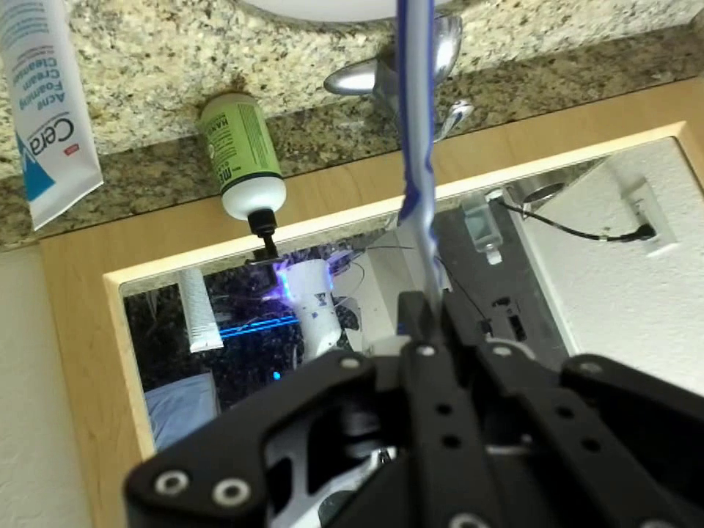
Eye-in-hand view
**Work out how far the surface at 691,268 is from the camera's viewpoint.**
The surface at 691,268 sits about 871 millimeters away.

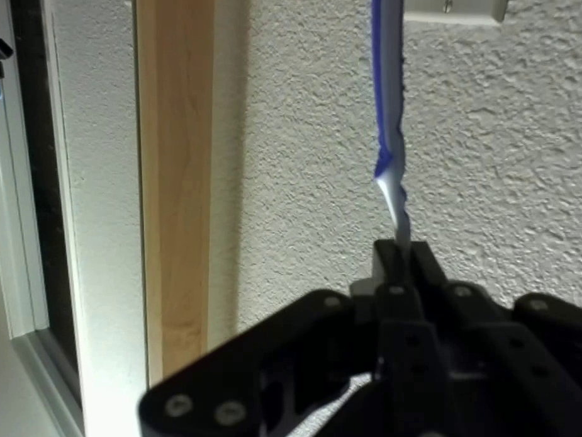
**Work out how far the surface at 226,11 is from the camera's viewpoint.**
The surface at 226,11 sits about 423 millimeters away.

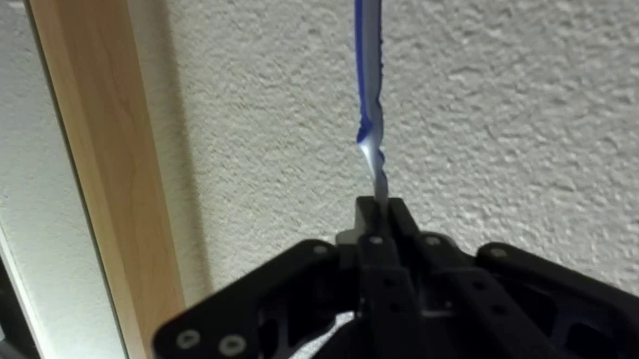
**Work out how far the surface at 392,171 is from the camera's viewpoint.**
The surface at 392,171 sits about 271 millimeters away.

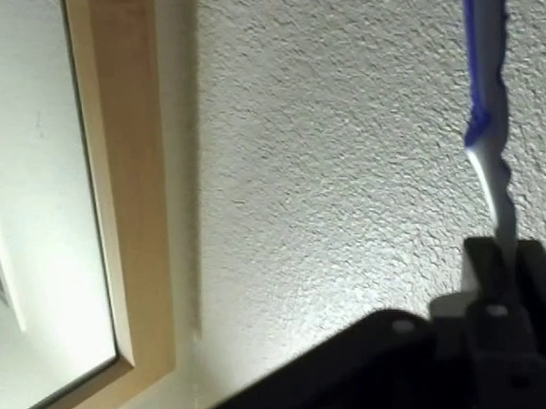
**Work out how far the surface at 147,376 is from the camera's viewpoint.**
The surface at 147,376 sits about 776 millimeters away.

